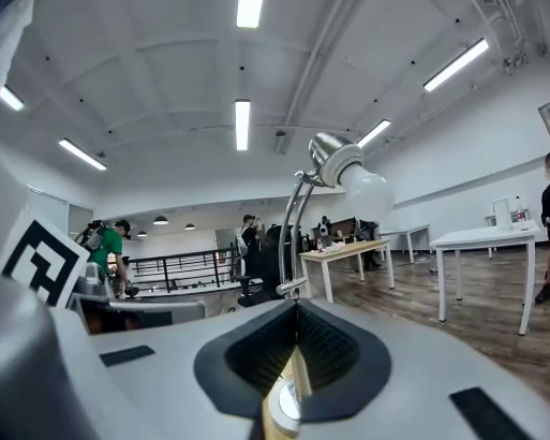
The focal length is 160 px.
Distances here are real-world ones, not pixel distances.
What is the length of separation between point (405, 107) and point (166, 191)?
5.801 m

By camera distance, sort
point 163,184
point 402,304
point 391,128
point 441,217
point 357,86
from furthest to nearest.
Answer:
point 163,184 > point 391,128 > point 441,217 > point 357,86 > point 402,304

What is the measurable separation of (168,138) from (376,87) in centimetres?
459.2

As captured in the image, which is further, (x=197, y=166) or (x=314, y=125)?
(x=197, y=166)

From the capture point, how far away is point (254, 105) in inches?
110.25

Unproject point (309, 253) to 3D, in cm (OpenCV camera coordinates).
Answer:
(48.2, 48.3, 223.6)

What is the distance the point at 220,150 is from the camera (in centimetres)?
402.4

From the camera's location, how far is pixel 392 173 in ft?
11.837

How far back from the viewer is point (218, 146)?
402.6 cm

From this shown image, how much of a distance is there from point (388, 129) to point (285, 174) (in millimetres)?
2921

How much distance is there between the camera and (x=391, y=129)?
3056 millimetres

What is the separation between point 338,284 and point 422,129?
394.8 cm

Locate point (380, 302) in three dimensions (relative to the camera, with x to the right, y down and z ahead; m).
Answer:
(1.294, 1.048, 1.650)

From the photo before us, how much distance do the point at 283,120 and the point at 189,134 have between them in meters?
2.224

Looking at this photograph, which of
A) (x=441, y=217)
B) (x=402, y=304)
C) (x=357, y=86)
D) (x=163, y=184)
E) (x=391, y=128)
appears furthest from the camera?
(x=163, y=184)

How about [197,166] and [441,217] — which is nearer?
[441,217]

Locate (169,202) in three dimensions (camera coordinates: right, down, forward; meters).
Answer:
(-2.602, -0.429, 3.714)

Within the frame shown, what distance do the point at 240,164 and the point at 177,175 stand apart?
1.636 metres

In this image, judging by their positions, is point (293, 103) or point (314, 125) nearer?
point (293, 103)

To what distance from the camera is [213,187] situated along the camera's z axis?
3937 mm

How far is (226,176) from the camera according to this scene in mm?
4020

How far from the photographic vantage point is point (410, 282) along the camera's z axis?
6.042 feet

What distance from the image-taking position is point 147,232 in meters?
5.380
